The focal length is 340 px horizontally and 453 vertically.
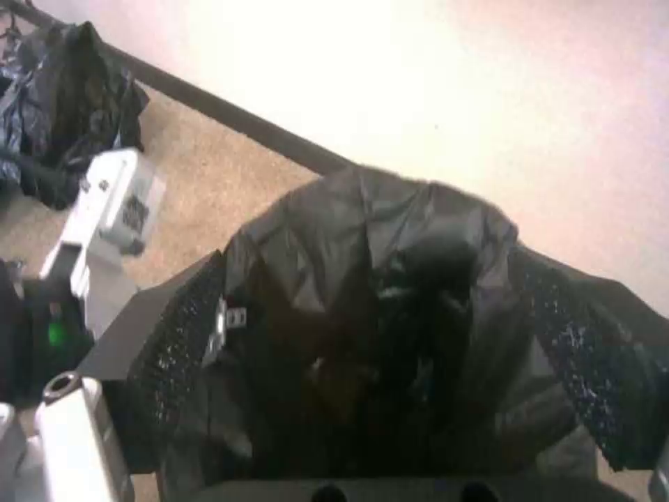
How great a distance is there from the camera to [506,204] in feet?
1.725

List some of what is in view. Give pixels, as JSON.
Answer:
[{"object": "black film", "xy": [390, 314]}]
